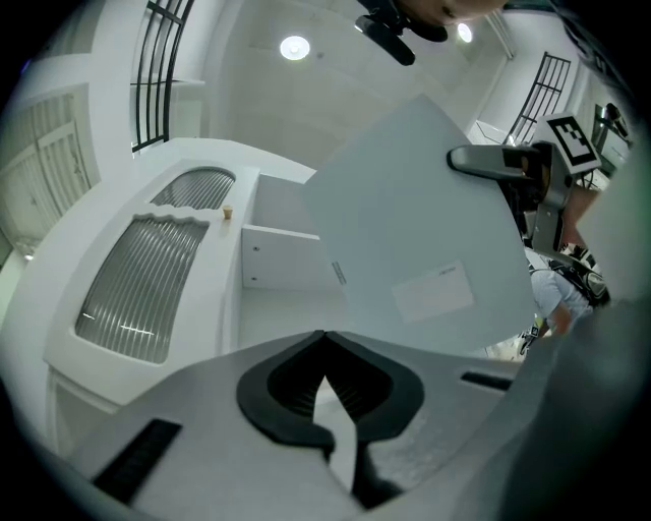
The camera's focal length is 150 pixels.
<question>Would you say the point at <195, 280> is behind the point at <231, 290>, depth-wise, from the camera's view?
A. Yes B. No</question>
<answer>B. No</answer>
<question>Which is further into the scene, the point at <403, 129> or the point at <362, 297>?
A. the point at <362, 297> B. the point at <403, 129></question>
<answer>A. the point at <362, 297></answer>
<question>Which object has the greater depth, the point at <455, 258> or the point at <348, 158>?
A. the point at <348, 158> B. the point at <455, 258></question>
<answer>A. the point at <348, 158></answer>
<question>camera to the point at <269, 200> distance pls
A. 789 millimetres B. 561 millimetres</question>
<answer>B. 561 millimetres</answer>
